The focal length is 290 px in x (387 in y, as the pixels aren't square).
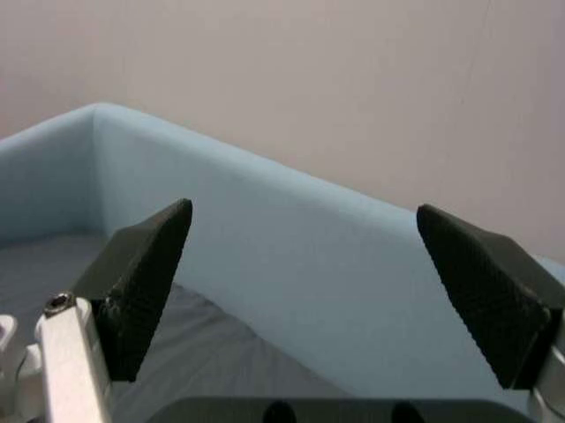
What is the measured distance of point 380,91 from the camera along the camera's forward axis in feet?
2.598

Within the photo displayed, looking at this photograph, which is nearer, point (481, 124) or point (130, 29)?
point (481, 124)

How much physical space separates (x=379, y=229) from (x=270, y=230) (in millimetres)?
296

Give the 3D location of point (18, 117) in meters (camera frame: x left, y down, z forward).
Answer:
(1.342, -0.369, 1.461)

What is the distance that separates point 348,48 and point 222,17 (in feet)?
1.388

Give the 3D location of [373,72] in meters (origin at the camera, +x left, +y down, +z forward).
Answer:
(-0.259, -0.292, 0.789)

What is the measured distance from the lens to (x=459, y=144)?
0.739m

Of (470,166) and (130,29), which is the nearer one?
(470,166)

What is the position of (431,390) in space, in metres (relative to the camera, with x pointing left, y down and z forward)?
(-0.375, 0.330, 0.704)

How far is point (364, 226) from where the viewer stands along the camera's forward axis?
70.8cm

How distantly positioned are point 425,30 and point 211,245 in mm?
753

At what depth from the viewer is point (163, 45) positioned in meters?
1.039

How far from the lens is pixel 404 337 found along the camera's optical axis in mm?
714

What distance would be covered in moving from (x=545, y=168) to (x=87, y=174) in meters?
1.451

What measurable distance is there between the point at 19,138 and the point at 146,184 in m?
0.425

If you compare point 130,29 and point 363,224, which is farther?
point 130,29

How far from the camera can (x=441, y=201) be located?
30.48 inches

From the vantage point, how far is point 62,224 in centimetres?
107.3

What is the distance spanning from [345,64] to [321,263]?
1.398 ft

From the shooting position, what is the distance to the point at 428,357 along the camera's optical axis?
698 millimetres

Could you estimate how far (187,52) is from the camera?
39.56 inches
